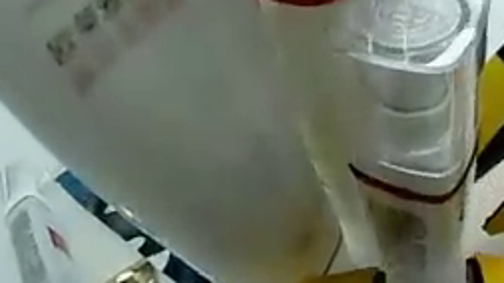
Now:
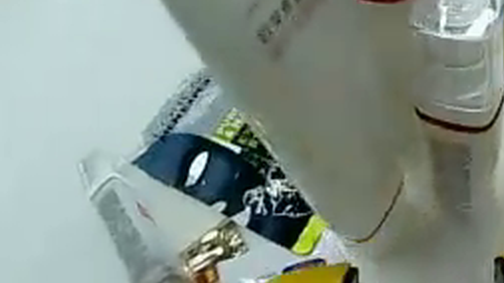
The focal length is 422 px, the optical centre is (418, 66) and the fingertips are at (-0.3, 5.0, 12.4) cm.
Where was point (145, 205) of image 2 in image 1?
[60, 232]
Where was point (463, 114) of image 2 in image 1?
[413, 178]
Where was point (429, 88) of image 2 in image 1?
[368, 139]
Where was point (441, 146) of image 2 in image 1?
[386, 212]
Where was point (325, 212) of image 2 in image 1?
[223, 280]
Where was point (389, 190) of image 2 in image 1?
[318, 253]
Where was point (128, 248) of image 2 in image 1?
[33, 282]
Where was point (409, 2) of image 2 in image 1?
[339, 8]
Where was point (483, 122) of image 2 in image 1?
[440, 191]
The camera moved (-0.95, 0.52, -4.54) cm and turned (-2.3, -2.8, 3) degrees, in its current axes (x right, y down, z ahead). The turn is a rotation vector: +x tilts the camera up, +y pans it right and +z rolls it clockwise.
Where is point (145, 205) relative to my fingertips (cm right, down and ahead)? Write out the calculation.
Same point in image 1: (60, 232)
Lens distortion: too large to triangulate
Depth by eye ≈ 21.1 cm
Right of the camera ≈ -16.9 cm
Down from the camera ≈ 8.6 cm
From the fingertips = (right, down, depth) - fingertips = (-16.9, 8.6, 21.1) - (-0.3, 5.0, 12.4) = (-16.6, 3.6, 8.7) cm
Would the fingertips close on that exact spot? no
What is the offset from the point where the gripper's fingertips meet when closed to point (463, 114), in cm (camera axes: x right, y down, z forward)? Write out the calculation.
Same point in image 1: (413, 178)
Lens distortion: small
Corrected for the turn = (413, 178) rotated by (2.3, 2.8, -3) degrees = (439, 160)
Shift in y = 160 - 114 = 46 px
Pixels from centre = 160 - 66 = 94 px
Depth = (focal length × move down - pixels from centre × move ahead) / shift = (422 × 0.52 - 94 × (-4.54)) / 46 = (219.44 - (-426.76)) / 46 = 646.2 / 46 = 14.0 cm
Right of the camera = (x - centre x) × depth / focal length = (463 - 418) × 14.0 / 422 = 1.5 cm
Down from the camera = (y - centre y) × depth / focal length = (114 - 66) × 14.0 / 422 = 1.6 cm
From the fingertips = (right, down, depth) - fingertips = (1.5, 1.6, 14.0) - (-0.3, 5.0, 12.4) = (1.8, -3.4, 1.6) cm
Would the fingertips close on that exact spot? no
